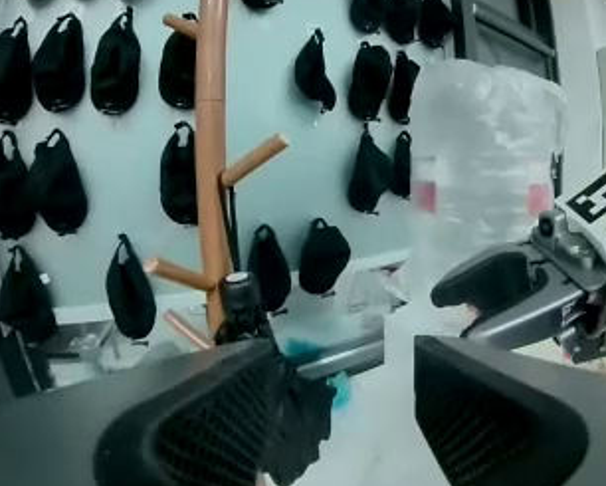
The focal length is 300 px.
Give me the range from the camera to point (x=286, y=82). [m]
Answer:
The camera is 0.85 meters from point (x=286, y=82).
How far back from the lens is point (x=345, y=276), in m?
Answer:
It's about 1.15 meters away.
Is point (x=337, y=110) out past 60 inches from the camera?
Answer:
no
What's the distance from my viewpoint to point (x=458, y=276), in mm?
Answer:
Estimated at 258 millimeters.
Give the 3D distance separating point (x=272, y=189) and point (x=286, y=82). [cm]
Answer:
approx 34 centimeters
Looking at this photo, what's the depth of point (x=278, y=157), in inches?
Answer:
Its depth is about 35 inches.
